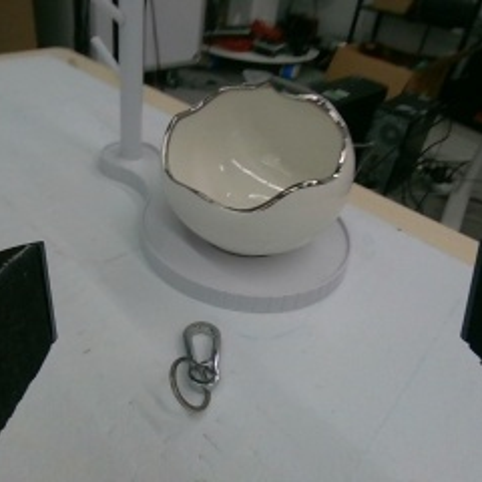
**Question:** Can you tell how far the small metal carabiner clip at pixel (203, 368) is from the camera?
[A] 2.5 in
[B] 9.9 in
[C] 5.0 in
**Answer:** B

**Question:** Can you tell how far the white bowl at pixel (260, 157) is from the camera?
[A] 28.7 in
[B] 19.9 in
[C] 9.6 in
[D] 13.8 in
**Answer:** D

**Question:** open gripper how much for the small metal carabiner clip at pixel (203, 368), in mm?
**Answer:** 25 mm

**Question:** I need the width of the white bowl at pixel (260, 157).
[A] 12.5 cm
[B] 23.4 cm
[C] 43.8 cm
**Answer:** A

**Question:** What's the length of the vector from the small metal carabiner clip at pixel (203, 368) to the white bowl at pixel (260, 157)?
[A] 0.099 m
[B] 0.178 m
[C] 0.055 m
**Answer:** B

